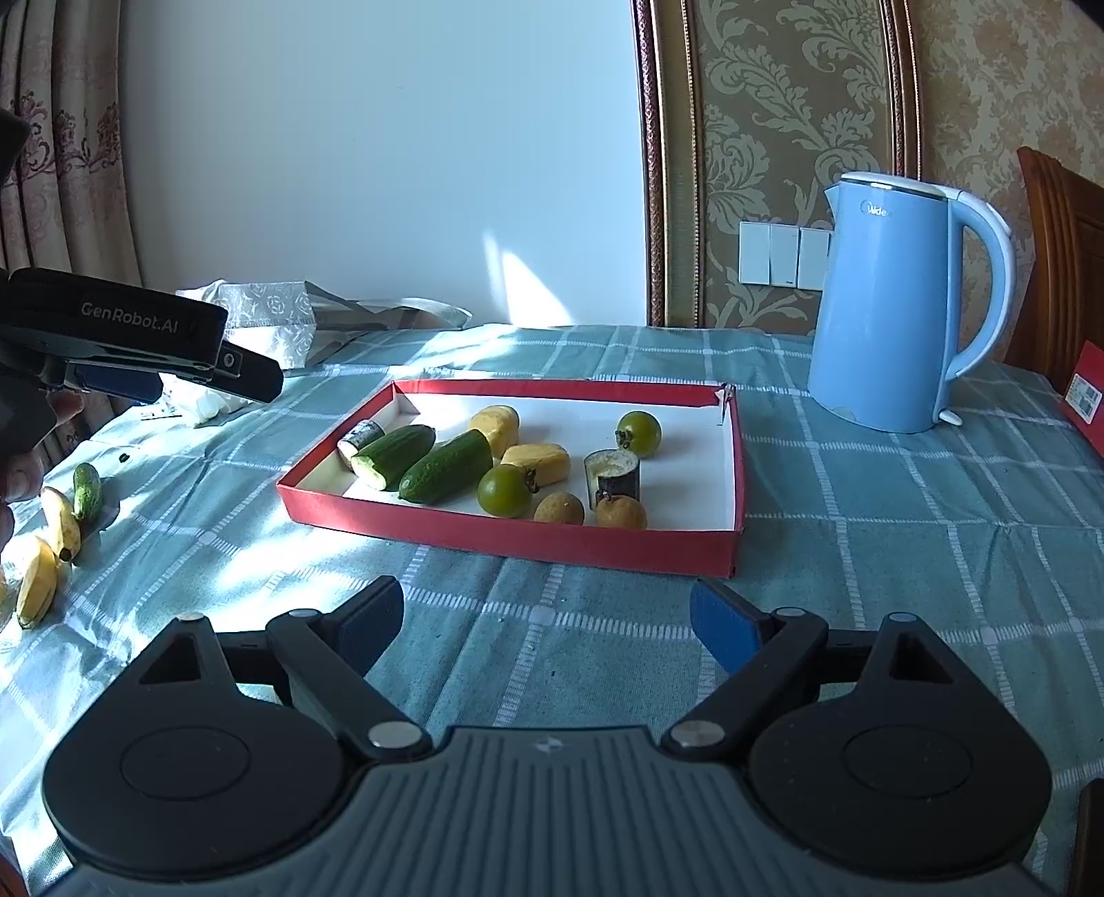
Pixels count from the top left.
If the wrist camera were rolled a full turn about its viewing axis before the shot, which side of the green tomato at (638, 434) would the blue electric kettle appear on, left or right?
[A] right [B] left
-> A
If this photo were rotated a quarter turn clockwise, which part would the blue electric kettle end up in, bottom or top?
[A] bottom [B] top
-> A
